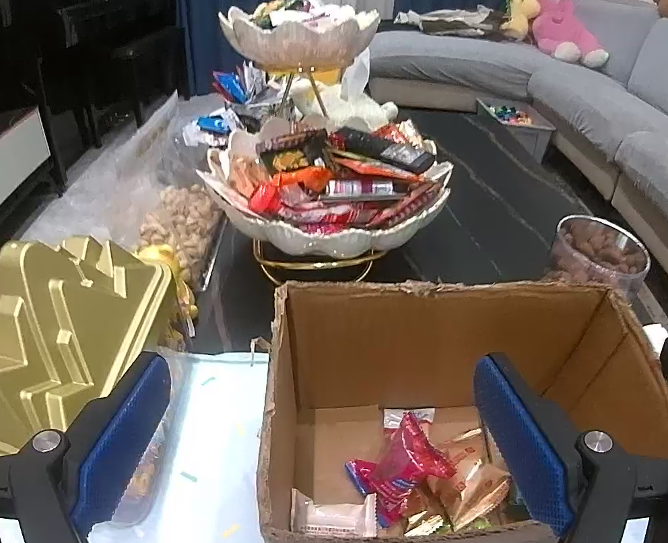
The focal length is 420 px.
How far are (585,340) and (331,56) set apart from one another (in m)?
0.37

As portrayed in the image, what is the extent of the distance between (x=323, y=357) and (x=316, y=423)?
7.5 centimetres

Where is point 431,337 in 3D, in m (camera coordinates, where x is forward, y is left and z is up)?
(0.269, -0.065, -0.044)

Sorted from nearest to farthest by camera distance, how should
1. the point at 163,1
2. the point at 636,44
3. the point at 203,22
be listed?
the point at 636,44, the point at 163,1, the point at 203,22

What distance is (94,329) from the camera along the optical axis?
0.24m

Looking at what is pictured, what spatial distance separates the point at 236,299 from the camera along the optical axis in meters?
0.45

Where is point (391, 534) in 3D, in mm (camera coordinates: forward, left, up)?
(251, -42, -188)

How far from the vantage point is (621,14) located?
4.917ft

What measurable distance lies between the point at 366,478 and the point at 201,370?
184 millimetres

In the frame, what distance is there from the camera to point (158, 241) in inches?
18.63

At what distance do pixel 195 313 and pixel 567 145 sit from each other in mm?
1490

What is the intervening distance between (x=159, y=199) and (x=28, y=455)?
0.39 metres

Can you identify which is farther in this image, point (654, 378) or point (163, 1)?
point (163, 1)

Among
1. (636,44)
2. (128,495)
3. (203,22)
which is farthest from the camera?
(203,22)

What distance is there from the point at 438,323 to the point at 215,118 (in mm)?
531

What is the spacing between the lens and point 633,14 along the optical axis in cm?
141.8

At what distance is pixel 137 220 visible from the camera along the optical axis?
15.45 inches

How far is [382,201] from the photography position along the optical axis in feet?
1.35

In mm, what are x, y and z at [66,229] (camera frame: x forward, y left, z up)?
(1227, 933, 133)

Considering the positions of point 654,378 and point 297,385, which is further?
point 297,385

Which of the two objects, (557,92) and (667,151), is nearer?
(667,151)

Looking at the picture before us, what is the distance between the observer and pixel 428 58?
1.55 meters

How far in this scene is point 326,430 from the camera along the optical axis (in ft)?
1.04
